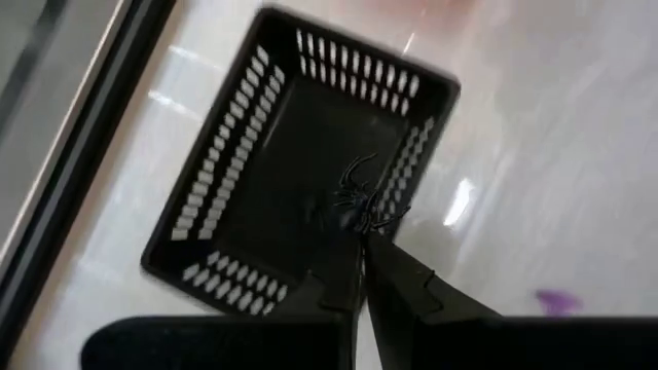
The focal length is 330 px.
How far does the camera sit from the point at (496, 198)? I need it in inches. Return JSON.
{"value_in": 8.3}

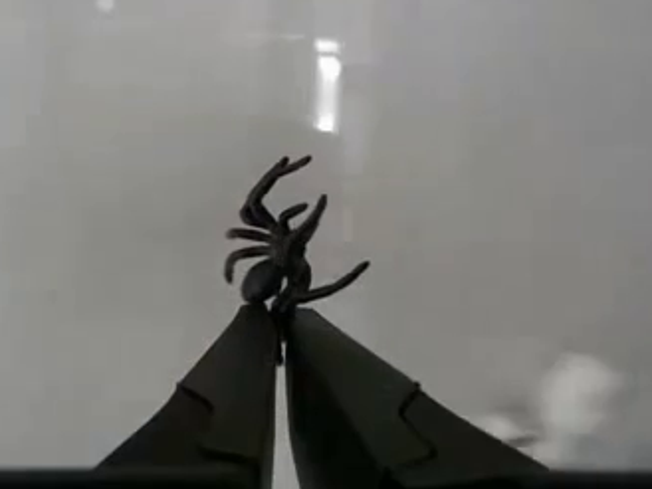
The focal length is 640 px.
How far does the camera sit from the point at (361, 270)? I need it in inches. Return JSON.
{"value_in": 7.7}

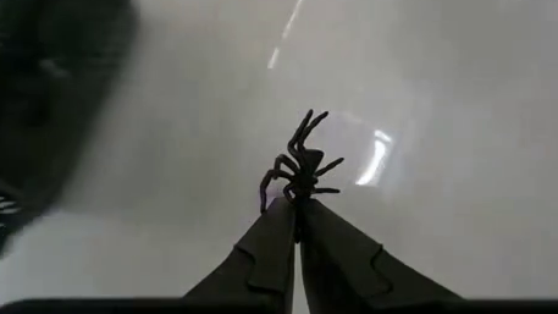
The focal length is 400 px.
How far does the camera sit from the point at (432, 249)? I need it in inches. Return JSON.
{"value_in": 8.7}

